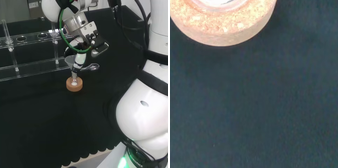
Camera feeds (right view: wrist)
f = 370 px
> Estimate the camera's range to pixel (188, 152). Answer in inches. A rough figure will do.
9in
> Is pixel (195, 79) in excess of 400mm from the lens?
nope
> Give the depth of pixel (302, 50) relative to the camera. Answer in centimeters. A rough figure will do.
26cm
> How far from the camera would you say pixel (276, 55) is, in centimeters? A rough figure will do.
26cm
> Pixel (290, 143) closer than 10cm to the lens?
nope
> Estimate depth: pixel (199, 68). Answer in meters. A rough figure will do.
0.25m
